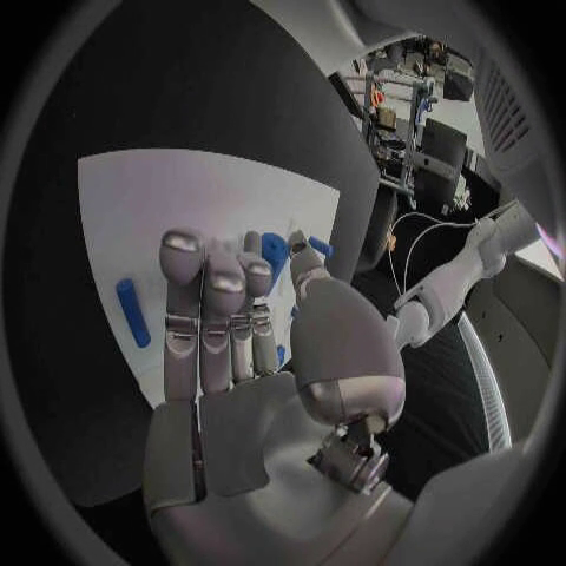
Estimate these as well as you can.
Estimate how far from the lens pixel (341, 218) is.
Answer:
Looks like 363 mm.
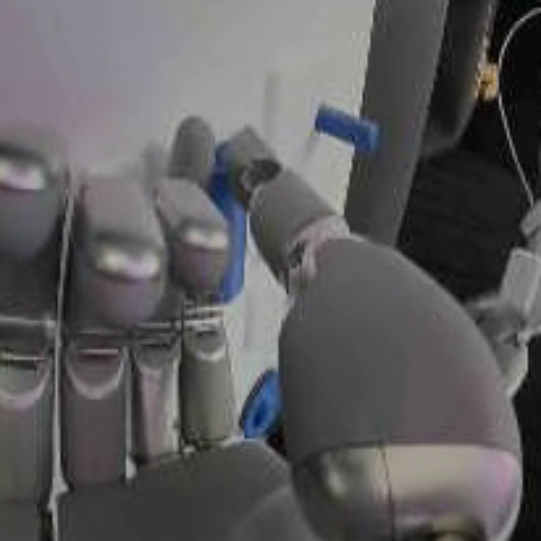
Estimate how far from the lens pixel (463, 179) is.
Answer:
Looks like 2359 mm.
